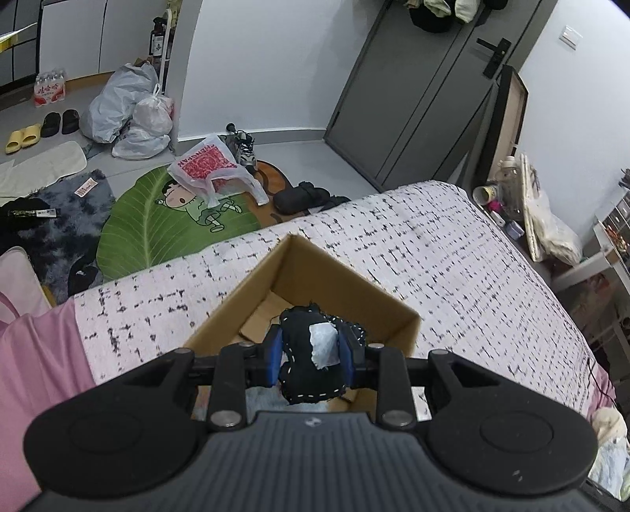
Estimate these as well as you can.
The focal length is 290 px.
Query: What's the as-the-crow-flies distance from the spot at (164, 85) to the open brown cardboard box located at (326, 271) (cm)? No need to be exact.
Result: 130
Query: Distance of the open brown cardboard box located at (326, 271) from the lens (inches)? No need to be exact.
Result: 11
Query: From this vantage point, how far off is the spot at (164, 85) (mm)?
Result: 1032
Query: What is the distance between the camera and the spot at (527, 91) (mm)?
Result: 758
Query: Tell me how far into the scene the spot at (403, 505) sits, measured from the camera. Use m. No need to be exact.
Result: 0.03
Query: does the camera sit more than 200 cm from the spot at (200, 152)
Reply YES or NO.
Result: NO.
